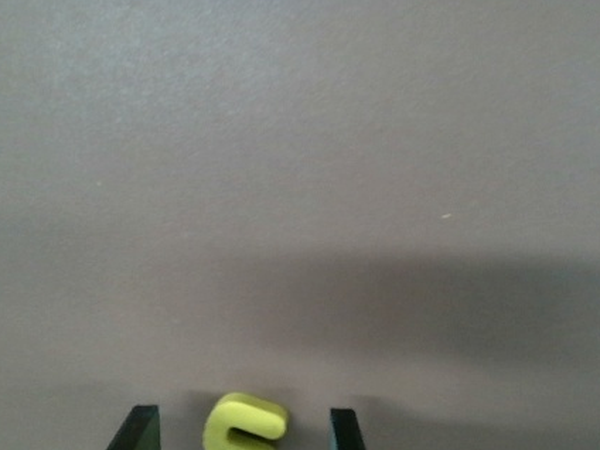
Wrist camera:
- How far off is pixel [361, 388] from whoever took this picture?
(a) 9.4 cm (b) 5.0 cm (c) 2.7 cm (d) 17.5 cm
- (d) 17.5 cm
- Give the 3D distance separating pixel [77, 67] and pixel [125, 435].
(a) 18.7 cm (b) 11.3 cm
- (b) 11.3 cm
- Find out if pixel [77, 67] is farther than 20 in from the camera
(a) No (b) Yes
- (a) No
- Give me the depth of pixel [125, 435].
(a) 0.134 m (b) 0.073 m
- (a) 0.134 m
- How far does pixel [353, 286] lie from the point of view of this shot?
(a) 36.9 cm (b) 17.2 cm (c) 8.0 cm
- (b) 17.2 cm
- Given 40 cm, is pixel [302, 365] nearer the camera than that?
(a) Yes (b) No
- (a) Yes
